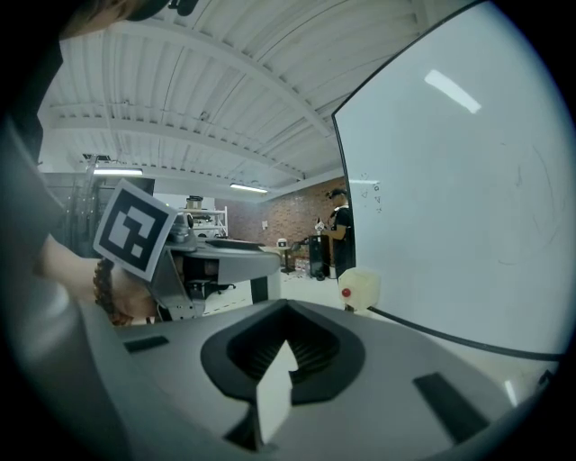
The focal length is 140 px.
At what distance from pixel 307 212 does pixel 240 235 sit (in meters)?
2.870

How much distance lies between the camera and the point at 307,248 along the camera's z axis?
3.516 metres

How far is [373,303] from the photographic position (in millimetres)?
424

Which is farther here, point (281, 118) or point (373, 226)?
point (281, 118)

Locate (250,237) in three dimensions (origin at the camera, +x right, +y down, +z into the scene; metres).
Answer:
(-1.443, 0.302, 5.072)

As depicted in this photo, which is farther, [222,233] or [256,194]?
[256,194]

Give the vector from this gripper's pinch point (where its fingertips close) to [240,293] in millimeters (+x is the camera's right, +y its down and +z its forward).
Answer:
(-920, 1206, 2314)

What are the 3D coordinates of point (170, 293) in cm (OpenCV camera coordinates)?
(-10.4, 5.6, 9.1)

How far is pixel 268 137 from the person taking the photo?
7.471ft

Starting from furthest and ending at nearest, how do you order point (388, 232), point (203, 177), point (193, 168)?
point (203, 177), point (193, 168), point (388, 232)

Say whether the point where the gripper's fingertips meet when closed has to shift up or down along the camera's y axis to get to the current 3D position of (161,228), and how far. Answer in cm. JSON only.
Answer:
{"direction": "up", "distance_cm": 5.4}

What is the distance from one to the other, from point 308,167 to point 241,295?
3589 millimetres

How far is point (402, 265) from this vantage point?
33.5cm

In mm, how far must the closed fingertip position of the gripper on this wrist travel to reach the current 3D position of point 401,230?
420

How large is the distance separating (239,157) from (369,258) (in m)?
3.288

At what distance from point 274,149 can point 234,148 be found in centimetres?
86.2

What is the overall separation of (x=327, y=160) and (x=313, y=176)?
0.673m

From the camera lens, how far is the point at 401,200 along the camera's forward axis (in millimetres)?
331

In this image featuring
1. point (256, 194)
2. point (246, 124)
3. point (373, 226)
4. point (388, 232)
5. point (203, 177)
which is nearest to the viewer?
point (388, 232)

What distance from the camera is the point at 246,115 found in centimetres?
167.7

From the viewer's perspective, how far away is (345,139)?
0.507 meters

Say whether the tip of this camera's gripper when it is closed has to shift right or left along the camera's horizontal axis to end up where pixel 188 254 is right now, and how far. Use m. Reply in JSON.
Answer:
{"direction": "left", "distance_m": 0.084}

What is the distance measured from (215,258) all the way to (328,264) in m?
3.435

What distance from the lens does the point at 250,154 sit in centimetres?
267.6

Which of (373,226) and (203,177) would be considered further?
(203,177)

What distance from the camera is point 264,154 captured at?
112.54 inches

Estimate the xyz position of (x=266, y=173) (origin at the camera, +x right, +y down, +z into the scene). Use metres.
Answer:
(-0.626, -1.630, 3.752)
